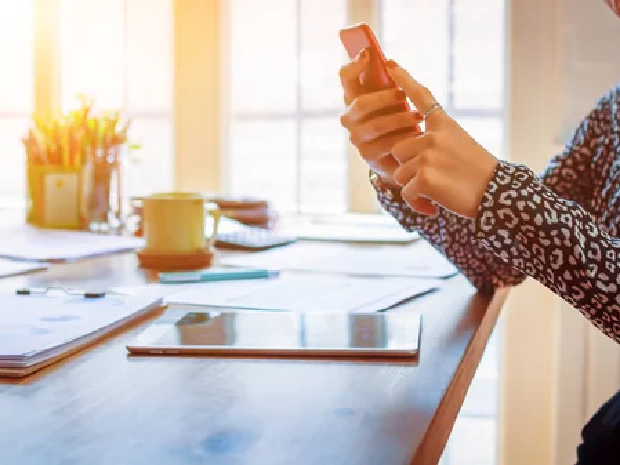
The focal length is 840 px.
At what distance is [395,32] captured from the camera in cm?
270

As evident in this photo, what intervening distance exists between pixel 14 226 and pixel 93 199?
0.56 feet

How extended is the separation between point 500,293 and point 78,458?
81 cm

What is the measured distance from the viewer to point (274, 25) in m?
2.82

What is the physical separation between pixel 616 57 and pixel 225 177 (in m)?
1.29

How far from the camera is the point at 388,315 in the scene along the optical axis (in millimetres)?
931

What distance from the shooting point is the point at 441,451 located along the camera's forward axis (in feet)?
2.00

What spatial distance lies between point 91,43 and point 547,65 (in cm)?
164

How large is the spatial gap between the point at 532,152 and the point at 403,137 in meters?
1.51

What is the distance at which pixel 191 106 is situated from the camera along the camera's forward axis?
9.36ft

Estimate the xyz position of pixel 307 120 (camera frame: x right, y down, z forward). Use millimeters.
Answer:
(-10, -378, 2836)

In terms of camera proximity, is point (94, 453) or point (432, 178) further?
point (432, 178)

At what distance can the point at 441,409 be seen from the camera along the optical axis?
0.63m

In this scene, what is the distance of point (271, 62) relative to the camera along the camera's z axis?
9.29ft

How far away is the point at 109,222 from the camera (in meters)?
1.78

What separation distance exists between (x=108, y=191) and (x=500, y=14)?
1.39m

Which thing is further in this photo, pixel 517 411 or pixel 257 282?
pixel 517 411

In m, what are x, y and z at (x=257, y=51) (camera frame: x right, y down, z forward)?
(-0.18, -0.61, 2.84)

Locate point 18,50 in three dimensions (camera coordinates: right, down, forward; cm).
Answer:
(-113, -71, 320)

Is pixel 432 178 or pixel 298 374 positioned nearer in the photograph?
pixel 298 374

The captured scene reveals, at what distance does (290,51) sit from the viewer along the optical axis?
9.25ft

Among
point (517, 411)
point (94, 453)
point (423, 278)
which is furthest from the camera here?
point (517, 411)

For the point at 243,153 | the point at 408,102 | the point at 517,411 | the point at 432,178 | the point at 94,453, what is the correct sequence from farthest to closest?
the point at 243,153, the point at 517,411, the point at 408,102, the point at 432,178, the point at 94,453
